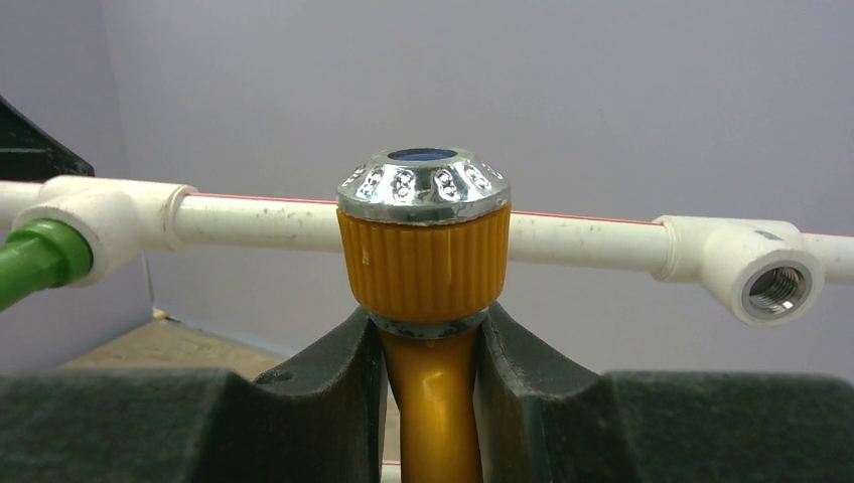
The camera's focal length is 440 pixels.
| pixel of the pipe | (252, 222) |
